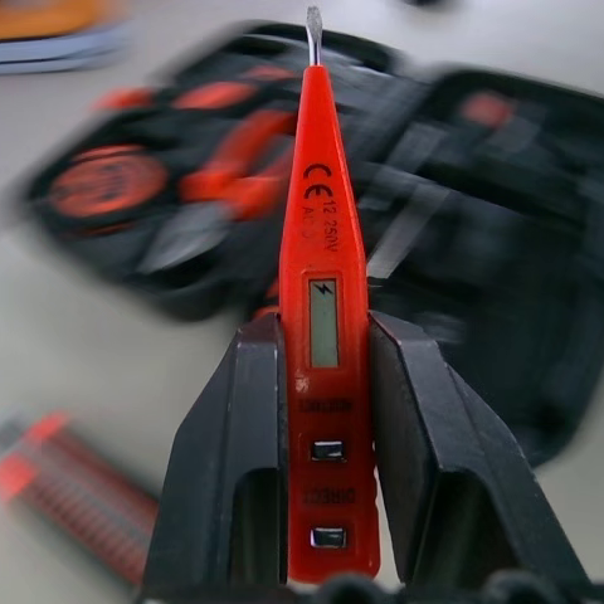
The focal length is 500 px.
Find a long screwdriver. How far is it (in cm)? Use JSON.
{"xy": [324, 273], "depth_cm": 9.2}
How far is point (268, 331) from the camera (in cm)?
8.7
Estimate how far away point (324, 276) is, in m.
0.092
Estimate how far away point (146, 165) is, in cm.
28.2
